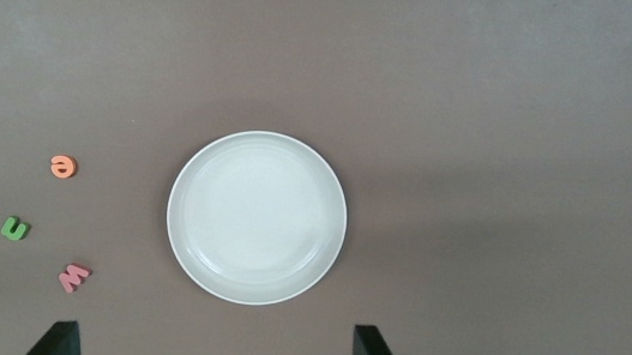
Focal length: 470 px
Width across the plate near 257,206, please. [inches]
7.8
